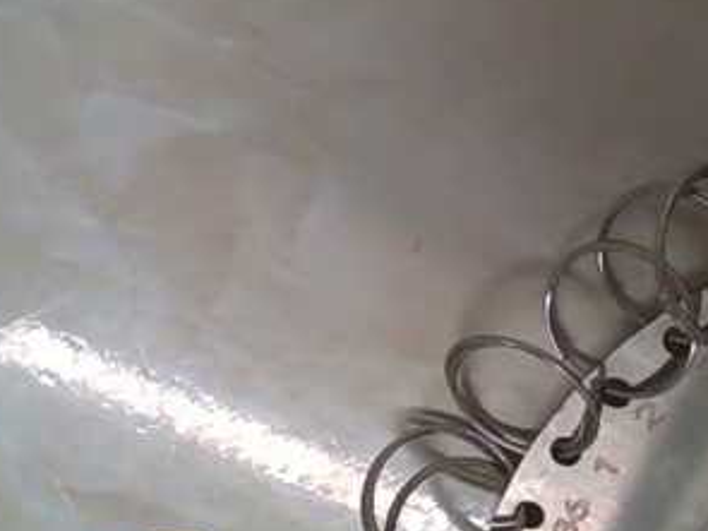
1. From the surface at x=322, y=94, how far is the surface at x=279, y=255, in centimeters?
2.5 centimeters
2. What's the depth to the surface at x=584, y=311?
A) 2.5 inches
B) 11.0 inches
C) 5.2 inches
C) 5.2 inches
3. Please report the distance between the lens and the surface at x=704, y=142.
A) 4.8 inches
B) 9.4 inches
A) 4.8 inches
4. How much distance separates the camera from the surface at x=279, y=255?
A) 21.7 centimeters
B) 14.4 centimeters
B) 14.4 centimeters
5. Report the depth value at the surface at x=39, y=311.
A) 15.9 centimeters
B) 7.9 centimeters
A) 15.9 centimeters
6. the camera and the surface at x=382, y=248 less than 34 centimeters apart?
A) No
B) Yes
B) Yes
